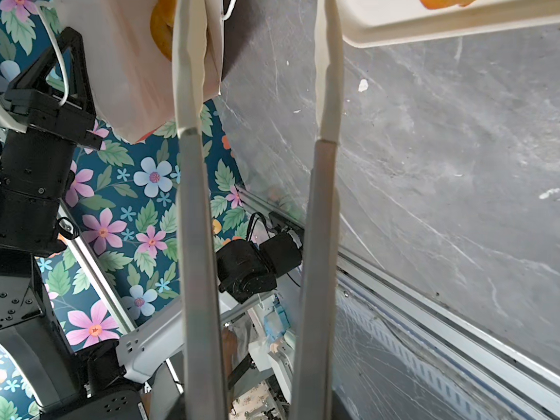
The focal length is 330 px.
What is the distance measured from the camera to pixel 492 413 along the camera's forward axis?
0.302 metres

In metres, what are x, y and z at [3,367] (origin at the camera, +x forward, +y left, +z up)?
(0.693, 0.634, -0.339)

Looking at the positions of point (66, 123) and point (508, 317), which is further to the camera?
point (66, 123)

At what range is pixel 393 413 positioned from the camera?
0.521 m

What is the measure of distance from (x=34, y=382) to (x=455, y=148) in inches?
19.60

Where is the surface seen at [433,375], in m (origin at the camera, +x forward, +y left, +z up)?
(0.366, -0.166, -0.170)

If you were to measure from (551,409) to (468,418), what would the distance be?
0.368 ft

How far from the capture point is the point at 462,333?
303 millimetres

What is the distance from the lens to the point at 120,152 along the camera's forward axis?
716 millimetres

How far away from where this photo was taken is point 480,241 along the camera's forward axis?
0.245 metres

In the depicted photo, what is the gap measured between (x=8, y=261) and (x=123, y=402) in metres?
0.265

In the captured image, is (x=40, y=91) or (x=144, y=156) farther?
(x=144, y=156)

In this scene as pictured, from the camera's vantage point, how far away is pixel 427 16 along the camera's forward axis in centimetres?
20.4

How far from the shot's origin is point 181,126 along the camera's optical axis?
89mm

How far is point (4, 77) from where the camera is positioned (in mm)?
592

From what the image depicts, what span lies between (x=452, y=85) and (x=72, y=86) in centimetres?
33.8

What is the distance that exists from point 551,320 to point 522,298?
0.018 meters

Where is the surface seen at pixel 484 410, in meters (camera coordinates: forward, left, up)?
(0.310, -0.186, -0.173)

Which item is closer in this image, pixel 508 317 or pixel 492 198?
pixel 492 198

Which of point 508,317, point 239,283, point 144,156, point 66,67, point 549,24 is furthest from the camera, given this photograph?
point 144,156

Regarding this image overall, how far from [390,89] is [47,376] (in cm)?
47.4

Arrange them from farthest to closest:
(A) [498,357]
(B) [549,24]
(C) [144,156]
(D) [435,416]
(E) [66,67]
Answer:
(C) [144,156], (D) [435,416], (E) [66,67], (A) [498,357], (B) [549,24]

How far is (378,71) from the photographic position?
26.0 cm
